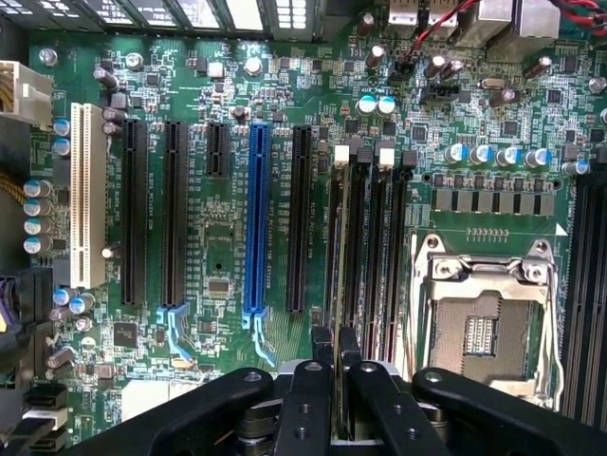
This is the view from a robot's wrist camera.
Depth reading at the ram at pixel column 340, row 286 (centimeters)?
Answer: 18.2 cm
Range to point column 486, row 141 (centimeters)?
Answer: 18.5 cm
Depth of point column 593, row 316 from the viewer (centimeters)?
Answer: 18.8 cm
